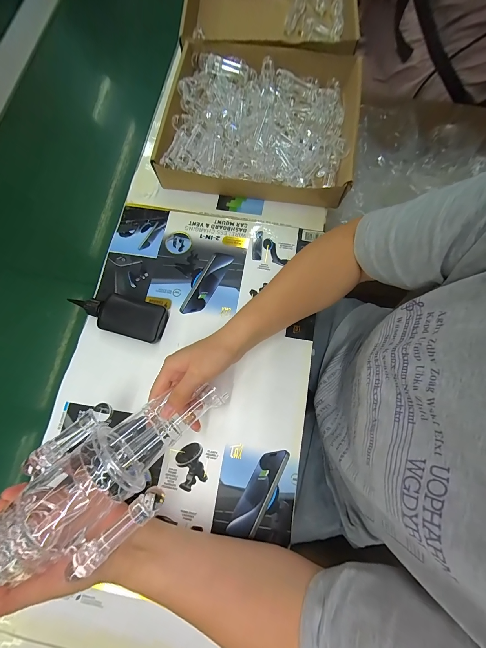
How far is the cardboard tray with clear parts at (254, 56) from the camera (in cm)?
44.5
